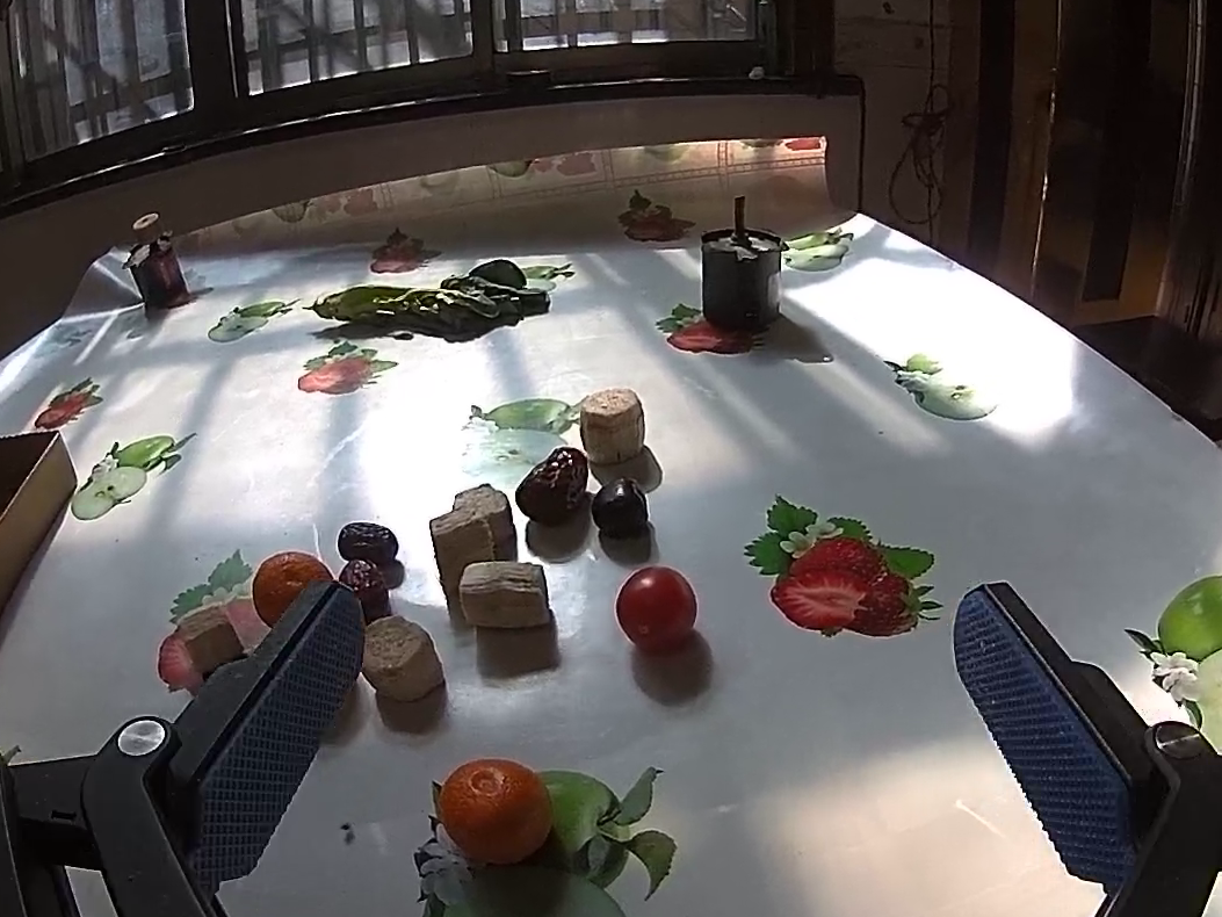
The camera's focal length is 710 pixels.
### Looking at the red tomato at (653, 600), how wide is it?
Just about 2.9 cm.

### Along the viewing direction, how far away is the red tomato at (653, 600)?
Around 24.6 cm.

